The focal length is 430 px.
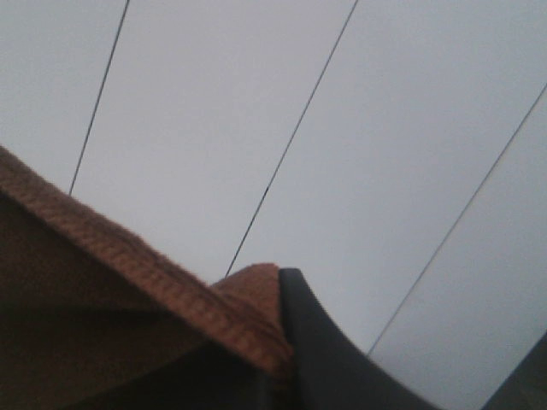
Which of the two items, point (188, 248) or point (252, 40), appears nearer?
point (252, 40)

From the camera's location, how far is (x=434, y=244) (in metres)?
0.596

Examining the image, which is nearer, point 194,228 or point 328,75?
point 328,75

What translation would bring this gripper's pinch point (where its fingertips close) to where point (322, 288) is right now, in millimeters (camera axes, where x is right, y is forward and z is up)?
(74, 527, -117)

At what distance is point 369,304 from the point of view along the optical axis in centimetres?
64.5

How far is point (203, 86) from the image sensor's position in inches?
22.50

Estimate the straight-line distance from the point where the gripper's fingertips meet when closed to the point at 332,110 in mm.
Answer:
457

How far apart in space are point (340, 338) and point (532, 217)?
22.86 inches

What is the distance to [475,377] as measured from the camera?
668 mm

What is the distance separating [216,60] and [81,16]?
0.187m

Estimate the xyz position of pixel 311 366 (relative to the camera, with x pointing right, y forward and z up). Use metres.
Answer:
(0.006, 0.072, -0.030)

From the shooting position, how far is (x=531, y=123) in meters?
0.523

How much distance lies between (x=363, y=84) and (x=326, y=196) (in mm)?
159

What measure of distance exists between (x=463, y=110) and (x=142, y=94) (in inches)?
16.46

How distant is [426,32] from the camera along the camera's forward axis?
1.648 ft

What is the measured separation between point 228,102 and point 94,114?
19.7 cm

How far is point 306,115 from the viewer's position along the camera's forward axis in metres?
0.559

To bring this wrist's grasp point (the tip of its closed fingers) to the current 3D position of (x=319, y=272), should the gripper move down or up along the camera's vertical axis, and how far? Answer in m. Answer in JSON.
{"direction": "down", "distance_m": 0.092}

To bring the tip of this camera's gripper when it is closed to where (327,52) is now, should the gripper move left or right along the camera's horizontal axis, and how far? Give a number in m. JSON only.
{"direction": "right", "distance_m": 0.067}

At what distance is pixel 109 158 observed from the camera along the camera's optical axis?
629 millimetres

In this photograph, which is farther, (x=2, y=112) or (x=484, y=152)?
(x=2, y=112)

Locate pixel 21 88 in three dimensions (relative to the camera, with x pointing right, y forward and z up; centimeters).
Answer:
(-35.6, 61.1, 14.4)

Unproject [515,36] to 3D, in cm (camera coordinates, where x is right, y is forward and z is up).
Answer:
(27.5, 49.1, 17.5)

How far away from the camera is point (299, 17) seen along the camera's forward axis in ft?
1.722

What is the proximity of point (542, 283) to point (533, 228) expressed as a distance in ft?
0.283
